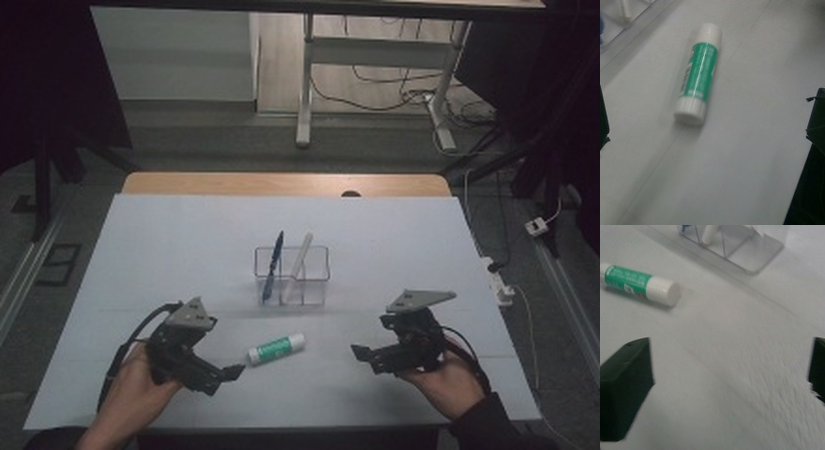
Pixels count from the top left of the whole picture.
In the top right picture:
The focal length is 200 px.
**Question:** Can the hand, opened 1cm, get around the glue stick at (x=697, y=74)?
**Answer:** no

